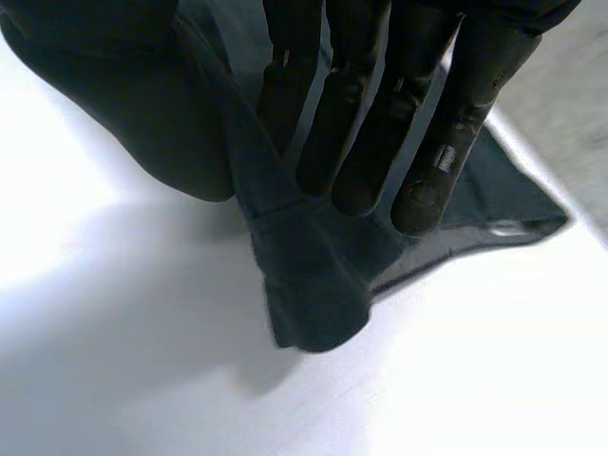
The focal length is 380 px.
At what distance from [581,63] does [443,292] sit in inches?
18.40

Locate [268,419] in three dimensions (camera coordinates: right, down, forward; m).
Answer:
(-0.013, 0.078, 0.150)

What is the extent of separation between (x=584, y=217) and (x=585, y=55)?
8.78 inches

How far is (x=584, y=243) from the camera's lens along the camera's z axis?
45.9 cm

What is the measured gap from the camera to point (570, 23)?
0.50 metres

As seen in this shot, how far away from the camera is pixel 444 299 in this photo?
245 millimetres

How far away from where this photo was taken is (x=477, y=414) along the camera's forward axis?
0.21 meters

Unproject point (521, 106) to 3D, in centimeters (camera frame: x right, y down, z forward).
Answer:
(33.7, -18.0, 56.7)

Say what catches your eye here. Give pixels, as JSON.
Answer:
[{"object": "shorts", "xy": [313, 295]}]

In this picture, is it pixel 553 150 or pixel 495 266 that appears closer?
pixel 495 266

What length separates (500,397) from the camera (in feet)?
0.74

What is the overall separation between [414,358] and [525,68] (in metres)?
0.54

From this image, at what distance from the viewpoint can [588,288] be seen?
0.39 m

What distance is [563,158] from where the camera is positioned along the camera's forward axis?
54.3 cm

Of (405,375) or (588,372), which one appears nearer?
(405,375)

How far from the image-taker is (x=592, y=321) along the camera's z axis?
1.157ft

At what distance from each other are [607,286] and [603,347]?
0.12 meters

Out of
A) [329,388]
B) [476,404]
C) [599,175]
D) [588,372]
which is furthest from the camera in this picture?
[599,175]
